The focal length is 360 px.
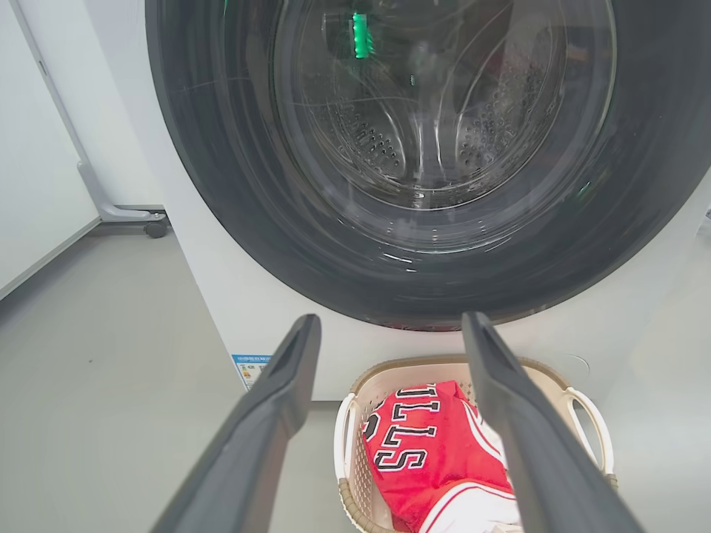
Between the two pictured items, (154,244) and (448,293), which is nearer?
(448,293)

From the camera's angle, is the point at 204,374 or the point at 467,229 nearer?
the point at 467,229

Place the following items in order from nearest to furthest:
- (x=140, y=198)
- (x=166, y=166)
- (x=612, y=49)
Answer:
(x=612, y=49) < (x=166, y=166) < (x=140, y=198)

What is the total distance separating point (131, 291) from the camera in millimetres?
902

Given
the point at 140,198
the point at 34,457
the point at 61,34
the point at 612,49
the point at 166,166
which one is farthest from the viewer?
the point at 140,198

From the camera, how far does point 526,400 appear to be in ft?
0.226

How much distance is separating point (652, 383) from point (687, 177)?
471 mm

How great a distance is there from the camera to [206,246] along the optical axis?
43.7 centimetres

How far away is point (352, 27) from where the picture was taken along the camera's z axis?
32.4cm

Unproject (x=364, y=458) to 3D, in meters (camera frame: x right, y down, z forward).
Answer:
(0.011, 0.229, 0.434)

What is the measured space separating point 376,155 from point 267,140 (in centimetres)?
12.0

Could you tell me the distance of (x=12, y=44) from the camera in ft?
2.521

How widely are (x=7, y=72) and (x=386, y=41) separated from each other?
0.898 meters

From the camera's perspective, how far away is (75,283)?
94.1 centimetres

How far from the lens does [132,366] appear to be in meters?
0.711

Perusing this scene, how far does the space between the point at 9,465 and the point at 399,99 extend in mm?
770

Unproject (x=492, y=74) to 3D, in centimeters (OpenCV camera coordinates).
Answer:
(13.5, -19.0, 34.3)

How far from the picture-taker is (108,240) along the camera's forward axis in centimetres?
110.5

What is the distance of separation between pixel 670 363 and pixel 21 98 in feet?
4.687

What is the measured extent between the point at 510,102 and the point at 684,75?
0.142m

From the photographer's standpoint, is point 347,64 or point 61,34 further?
point 61,34

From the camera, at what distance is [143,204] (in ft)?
3.453

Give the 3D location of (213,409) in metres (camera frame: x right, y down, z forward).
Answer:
(-0.233, 0.237, 0.621)
